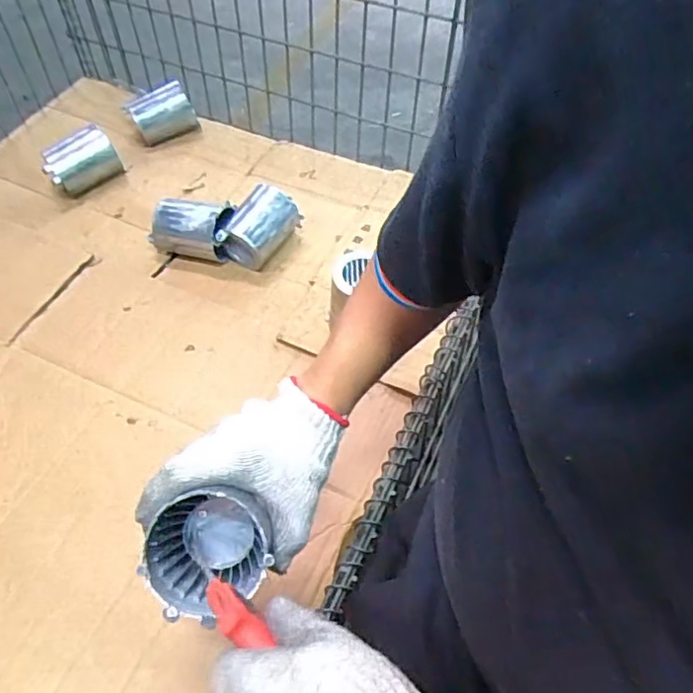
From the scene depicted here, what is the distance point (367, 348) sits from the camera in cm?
47.5

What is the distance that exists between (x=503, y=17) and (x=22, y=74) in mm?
1259

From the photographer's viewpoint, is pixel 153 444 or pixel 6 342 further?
pixel 6 342

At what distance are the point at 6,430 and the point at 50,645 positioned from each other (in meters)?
0.289

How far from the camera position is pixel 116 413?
2.568ft

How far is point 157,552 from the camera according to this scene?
0.448 metres

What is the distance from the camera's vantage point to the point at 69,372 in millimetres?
824

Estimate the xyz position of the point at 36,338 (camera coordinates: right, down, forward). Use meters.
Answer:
(-0.460, -0.012, 0.853)

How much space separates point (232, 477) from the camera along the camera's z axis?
44.5cm

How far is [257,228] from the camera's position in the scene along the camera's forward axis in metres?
0.897

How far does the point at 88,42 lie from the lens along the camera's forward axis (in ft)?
3.959

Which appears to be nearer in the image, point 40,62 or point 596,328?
point 596,328

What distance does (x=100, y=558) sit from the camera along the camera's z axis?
2.192ft

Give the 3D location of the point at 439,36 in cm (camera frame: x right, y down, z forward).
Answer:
(14.3, -47.7, 88.5)

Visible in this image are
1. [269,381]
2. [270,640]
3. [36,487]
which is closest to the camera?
[270,640]

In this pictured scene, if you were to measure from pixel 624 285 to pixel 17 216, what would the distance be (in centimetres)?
108.6

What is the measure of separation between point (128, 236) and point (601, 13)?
93.2 centimetres

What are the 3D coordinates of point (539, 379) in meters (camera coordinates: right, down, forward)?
(0.086, 0.015, 0.255)

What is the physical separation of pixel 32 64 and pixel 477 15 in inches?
49.24

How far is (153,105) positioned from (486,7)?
1.021m

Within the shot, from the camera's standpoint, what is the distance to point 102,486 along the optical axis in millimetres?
718

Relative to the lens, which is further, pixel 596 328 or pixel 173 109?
pixel 173 109

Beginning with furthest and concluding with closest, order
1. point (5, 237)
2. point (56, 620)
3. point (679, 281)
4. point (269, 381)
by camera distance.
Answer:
point (5, 237)
point (269, 381)
point (56, 620)
point (679, 281)
